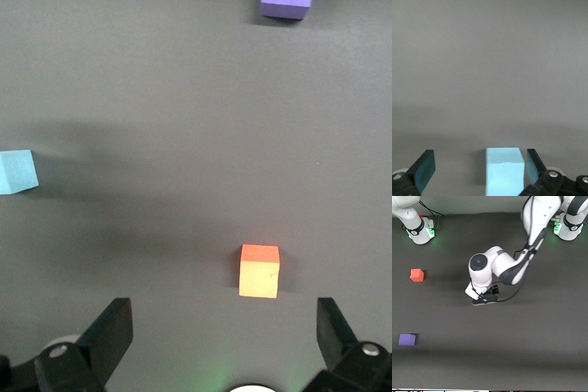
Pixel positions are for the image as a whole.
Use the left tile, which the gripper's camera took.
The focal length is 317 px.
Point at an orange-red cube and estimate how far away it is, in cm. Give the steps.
Pixel: (259, 270)
Opposite edges: (258, 297), (261, 245)
Span in pixels = √((261 - 258)² + (297 - 245)²) = 52 px
Actual span ≈ 8.4 cm
Distance = focal length · actual span / span in pixels = 317 · 8.4 / 52 = 51.2 cm
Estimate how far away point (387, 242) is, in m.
0.528
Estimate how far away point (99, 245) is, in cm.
56.0
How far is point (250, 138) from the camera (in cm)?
49.6
